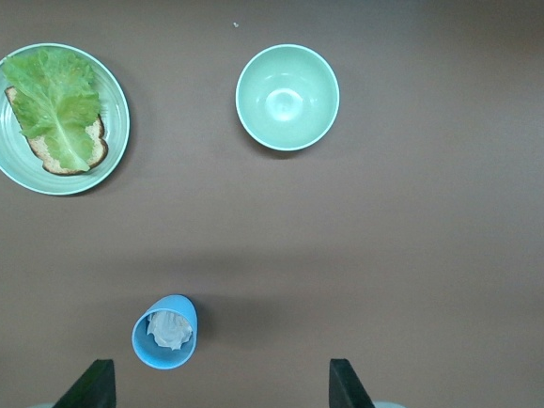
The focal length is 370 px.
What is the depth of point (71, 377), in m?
0.555
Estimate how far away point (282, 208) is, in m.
0.540
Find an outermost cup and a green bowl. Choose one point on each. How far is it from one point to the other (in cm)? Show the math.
Outermost cup: pixel (161, 357), depth ≈ 47.8 cm
Green bowl: pixel (287, 89), depth ≈ 50.6 cm
Offset across the image ≈ 40.1 cm
Depth offset = 50.6 - 47.8 = 2.8 cm
Straight-line distance = √(offset across the image² + depth offset²) = √(40.1² + 2.8²) = 40.2 cm
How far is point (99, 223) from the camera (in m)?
0.530
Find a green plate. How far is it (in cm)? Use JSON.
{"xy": [8, 149], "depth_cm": 49.9}
